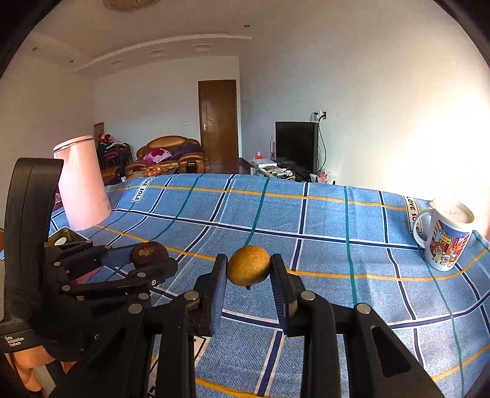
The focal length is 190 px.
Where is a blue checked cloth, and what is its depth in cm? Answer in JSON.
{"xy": [348, 241], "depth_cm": 26.6}
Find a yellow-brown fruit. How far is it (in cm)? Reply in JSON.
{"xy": [249, 264], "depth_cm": 10.5}
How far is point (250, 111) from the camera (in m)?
3.341
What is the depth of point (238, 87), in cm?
372.6
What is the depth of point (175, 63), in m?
3.058
